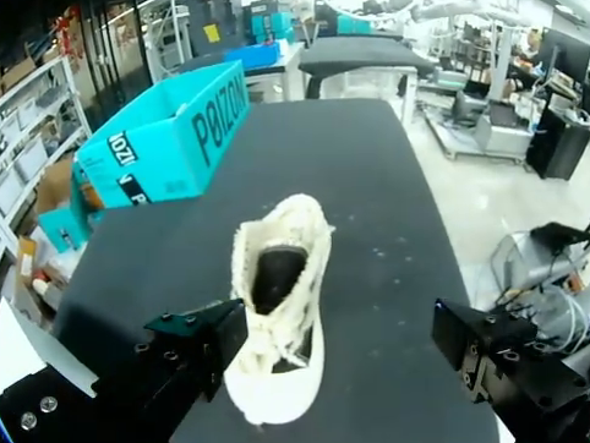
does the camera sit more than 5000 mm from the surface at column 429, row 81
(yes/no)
no
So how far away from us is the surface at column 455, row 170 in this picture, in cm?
150.2
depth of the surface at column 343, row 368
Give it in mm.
230
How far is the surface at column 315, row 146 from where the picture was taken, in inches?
20.3
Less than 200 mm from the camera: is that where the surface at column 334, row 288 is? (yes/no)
no
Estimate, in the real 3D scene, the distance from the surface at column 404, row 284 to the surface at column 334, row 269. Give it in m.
0.087
